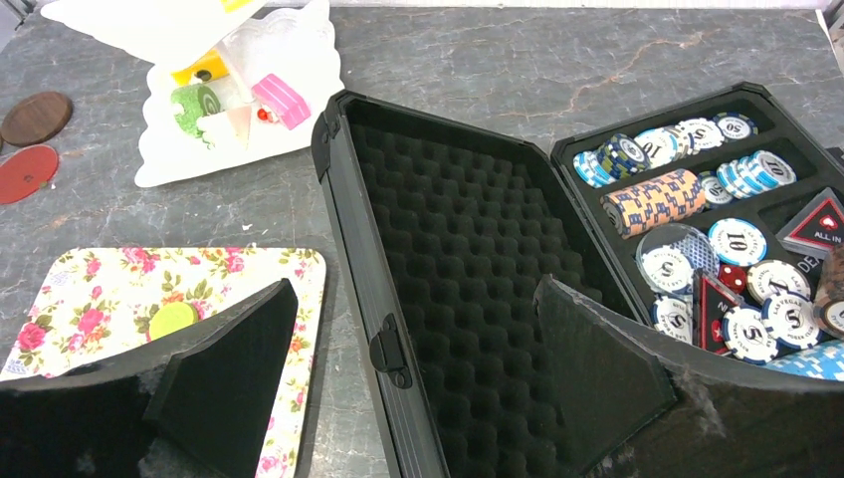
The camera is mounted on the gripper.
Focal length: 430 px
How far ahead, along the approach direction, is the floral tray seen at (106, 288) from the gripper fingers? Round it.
roughly 0.16 m

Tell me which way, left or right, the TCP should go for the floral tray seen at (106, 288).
left

